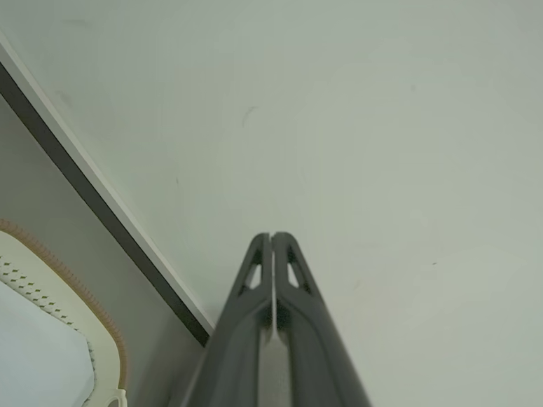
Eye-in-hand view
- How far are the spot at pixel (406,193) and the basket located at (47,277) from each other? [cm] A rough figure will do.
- 55 centimetres.
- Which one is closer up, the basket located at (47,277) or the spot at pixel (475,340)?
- The basket located at (47,277).
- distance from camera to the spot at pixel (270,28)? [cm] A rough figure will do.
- 47 centimetres.
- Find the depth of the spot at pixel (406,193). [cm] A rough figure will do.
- 59 centimetres.
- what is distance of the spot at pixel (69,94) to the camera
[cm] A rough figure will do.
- 55 centimetres.
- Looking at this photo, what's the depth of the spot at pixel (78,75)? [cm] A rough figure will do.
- 53 centimetres.
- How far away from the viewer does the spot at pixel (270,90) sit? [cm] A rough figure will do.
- 52 centimetres.
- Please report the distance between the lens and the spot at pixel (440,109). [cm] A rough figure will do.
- 51 centimetres.
